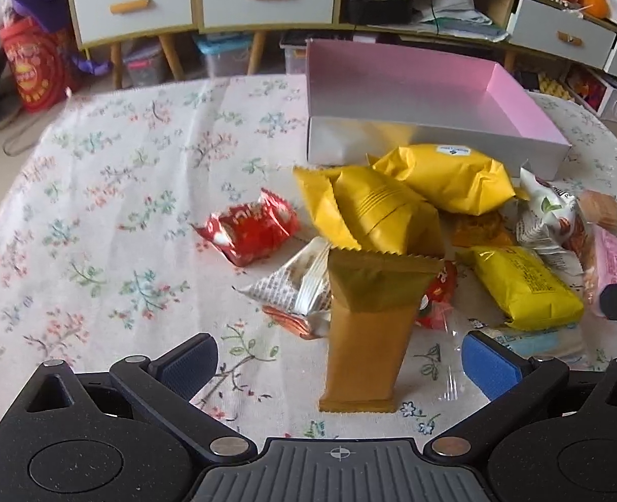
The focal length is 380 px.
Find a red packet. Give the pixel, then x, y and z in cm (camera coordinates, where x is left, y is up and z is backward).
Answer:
[250, 226], at (3.8, 1.6, -24.4)

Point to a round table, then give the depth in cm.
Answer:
(87,198), 29.6 cm

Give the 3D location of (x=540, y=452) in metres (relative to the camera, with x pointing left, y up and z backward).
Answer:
(-0.040, -0.036, -0.050)

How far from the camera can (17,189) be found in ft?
1.00

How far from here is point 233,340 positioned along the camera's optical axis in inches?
8.68

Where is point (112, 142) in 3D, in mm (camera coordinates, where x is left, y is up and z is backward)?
(207, 111, -349)

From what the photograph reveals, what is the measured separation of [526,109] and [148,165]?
407 millimetres

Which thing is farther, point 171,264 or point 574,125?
point 574,125

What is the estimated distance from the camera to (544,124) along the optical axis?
1.082 ft

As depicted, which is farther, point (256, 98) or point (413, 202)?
point (256, 98)

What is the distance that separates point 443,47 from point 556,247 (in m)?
1.04

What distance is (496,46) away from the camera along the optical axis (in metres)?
0.96

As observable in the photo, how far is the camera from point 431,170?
0.25m

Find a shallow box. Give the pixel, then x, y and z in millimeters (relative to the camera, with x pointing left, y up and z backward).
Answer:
(417, 92), at (-129, 192, -417)

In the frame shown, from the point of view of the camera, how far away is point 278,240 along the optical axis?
25.2 cm

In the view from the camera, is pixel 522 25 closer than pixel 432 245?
No

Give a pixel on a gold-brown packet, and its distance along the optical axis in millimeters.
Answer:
(371,325), 150 millimeters

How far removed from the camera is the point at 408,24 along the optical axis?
3.069 ft

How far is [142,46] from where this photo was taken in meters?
0.98

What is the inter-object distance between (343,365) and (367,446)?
107 mm

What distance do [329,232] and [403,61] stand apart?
346 millimetres
